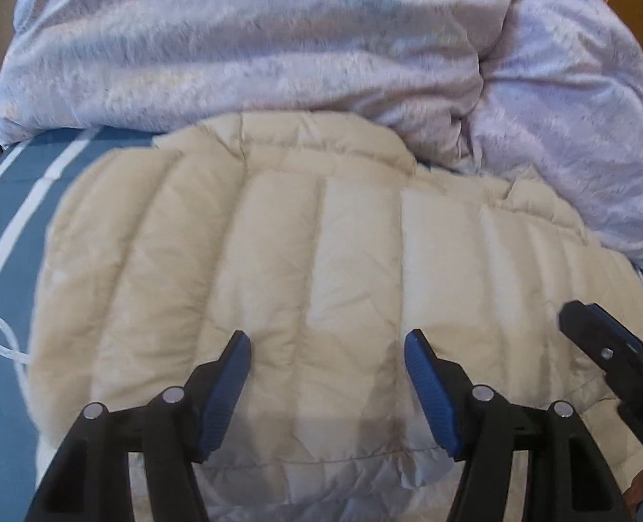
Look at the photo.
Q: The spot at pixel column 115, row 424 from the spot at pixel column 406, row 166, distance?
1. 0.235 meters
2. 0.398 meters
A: 1
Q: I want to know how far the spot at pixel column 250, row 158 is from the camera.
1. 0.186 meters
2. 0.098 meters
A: 1
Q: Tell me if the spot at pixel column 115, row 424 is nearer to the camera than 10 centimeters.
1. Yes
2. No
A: 1
